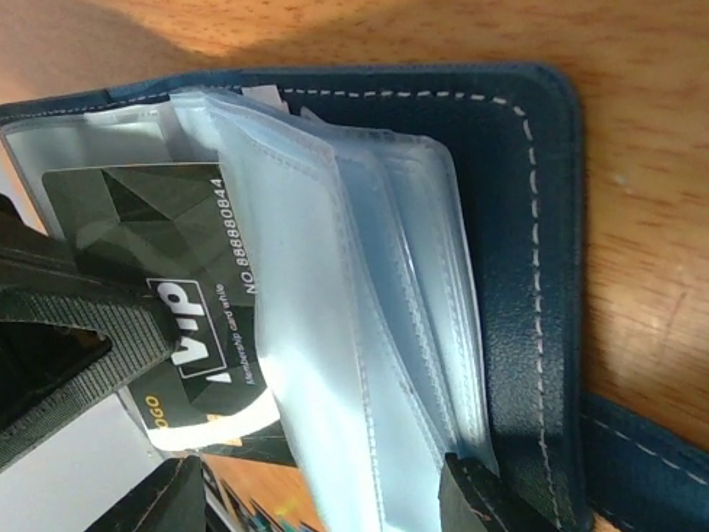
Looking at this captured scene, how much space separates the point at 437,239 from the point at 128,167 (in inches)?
2.92

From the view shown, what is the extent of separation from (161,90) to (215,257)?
3.4cm

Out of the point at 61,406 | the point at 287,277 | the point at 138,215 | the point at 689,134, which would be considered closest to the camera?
the point at 689,134

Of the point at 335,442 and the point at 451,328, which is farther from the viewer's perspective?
the point at 335,442

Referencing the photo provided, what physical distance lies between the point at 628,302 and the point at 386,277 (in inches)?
1.12

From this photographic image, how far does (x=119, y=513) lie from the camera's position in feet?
0.226

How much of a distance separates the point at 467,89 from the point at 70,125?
93mm

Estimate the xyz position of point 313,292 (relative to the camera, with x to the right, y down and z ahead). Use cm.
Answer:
(-0.6, 0.4, 8.8)

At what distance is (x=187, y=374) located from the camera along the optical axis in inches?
5.58

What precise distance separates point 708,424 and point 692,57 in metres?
0.039

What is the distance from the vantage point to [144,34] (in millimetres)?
121

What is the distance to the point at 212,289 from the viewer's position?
0.122m

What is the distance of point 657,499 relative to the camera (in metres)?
0.071

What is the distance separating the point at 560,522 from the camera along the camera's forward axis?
85mm

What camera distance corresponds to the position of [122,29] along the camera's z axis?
0.128 m

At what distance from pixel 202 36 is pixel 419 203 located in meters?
0.060

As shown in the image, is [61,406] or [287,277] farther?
[61,406]

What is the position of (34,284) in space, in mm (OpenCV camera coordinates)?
(-77, 4, 131)

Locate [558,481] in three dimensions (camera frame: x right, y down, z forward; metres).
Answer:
(0.028, 0.030, 0.080)

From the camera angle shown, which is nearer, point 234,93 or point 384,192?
point 384,192

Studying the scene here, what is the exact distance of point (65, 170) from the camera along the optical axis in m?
0.125

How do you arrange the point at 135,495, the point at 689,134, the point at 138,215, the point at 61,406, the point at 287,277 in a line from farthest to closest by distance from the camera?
1. the point at 61,406
2. the point at 138,215
3. the point at 287,277
4. the point at 135,495
5. the point at 689,134

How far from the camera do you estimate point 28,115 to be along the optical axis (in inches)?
4.89
